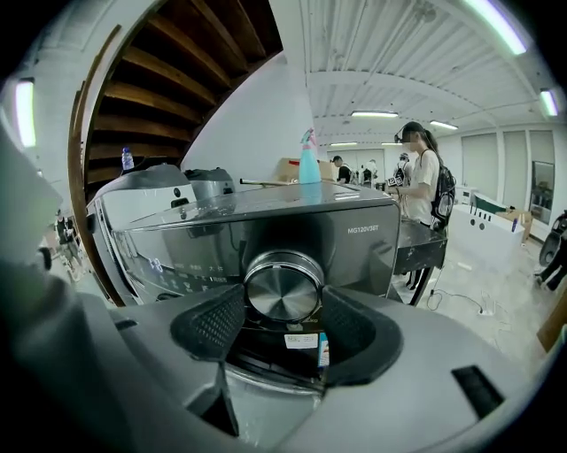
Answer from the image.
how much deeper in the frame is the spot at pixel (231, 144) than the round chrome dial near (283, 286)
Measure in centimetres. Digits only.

134.9

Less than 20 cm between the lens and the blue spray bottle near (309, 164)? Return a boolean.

False

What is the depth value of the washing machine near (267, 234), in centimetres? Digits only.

10.5

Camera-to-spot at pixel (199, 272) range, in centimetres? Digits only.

11.9

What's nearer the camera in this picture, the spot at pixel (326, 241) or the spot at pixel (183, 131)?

spot at pixel (326, 241)

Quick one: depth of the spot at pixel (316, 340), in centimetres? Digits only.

12.6

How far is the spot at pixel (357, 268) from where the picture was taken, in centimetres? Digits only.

11.2

